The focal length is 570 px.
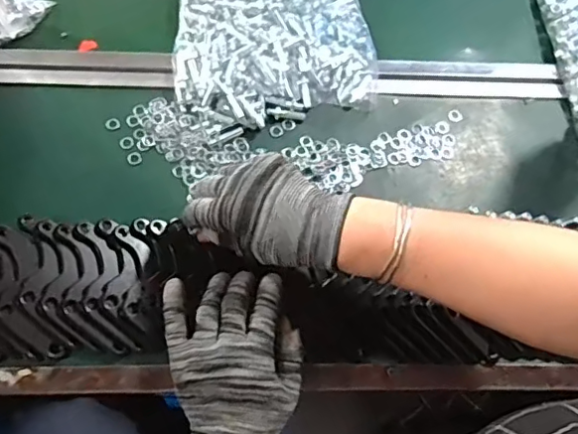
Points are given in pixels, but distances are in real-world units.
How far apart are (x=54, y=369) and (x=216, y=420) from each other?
5.47 inches

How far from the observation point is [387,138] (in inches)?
22.06

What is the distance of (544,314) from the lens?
0.372 metres

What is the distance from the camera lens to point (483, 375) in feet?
1.592

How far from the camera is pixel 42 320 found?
447mm

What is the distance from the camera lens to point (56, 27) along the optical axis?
57.3 centimetres

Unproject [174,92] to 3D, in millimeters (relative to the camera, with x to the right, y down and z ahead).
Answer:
(-116, -124, 549)

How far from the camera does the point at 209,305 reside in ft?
1.436

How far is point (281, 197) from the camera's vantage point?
0.415 metres

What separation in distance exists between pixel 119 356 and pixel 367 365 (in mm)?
204

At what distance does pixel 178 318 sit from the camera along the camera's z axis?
44.0cm

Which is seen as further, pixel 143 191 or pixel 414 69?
pixel 414 69

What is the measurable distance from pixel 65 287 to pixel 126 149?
14.4 cm

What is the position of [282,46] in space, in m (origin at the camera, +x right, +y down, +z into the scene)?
(-0.008, -0.171, 0.557)

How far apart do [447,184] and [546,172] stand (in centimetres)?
10.0

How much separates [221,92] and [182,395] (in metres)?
0.276

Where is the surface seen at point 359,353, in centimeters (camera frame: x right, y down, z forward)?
(5.6, 11.2, 48.1)

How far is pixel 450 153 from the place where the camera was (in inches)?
22.13

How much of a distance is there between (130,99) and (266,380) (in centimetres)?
30.3
